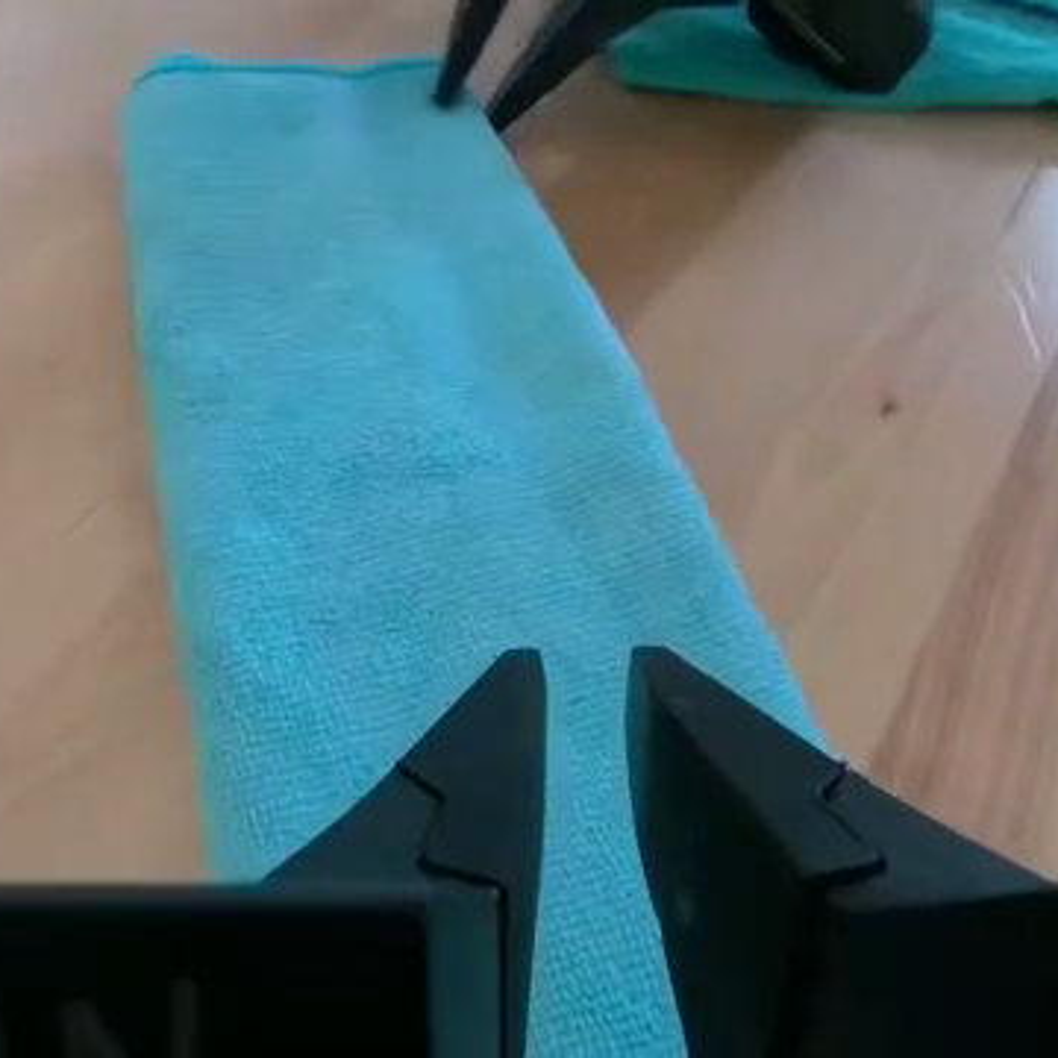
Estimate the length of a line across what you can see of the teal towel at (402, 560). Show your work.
Actual size ≈ 11.1 cm
Endpoints: (173, 595), (705, 515)
Apparent size = √((705 - 173)² + (595 - 515)²) = 538 px
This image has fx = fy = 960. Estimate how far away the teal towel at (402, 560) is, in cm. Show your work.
Distance = focal length × actual size / apparent size = 960 × 11.1 / 538 = 19.8 cm
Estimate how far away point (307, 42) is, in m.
0.309
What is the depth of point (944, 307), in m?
0.254
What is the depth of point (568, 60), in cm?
26.8
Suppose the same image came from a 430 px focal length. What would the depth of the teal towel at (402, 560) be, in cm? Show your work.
Distance = focal length × actual size / apparent size = 430 × 11.1 / 538 = 8.9 cm
